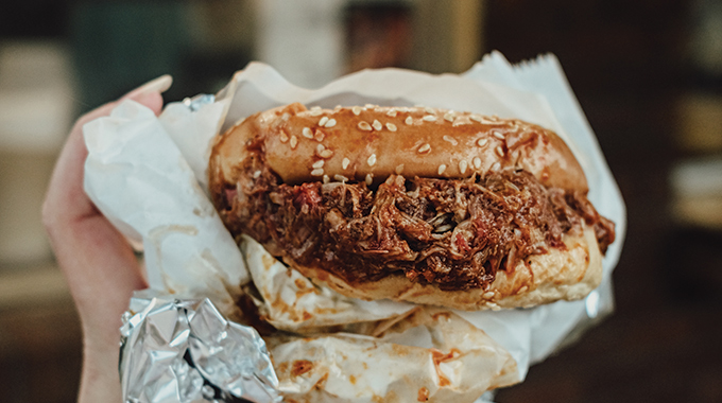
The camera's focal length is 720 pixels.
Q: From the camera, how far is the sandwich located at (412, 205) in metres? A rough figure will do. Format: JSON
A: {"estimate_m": 0.20}
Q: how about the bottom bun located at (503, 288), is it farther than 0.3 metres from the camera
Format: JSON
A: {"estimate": false}
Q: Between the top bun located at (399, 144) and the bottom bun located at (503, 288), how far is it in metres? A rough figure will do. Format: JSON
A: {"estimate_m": 0.05}
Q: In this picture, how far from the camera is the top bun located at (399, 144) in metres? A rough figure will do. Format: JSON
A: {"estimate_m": 0.21}
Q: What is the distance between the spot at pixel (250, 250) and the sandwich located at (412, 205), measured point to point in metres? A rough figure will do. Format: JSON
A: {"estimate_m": 0.06}
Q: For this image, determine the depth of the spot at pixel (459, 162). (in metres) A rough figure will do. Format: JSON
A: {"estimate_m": 0.21}
